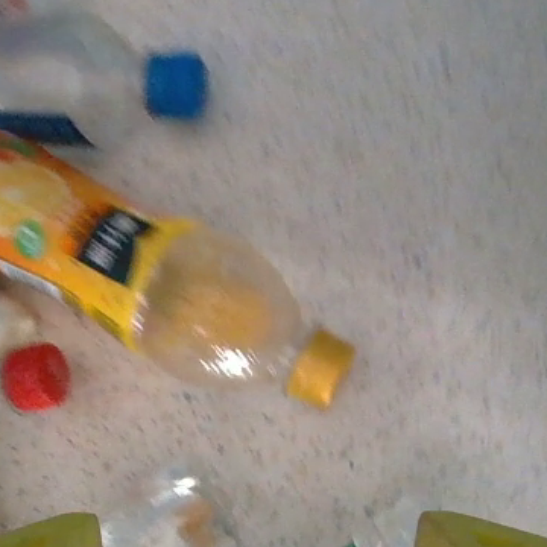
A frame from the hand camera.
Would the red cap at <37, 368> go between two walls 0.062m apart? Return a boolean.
True

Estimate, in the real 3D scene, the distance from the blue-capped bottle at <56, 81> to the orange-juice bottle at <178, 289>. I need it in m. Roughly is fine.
About 0.12m

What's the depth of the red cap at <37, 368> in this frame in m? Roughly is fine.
About 0.26m

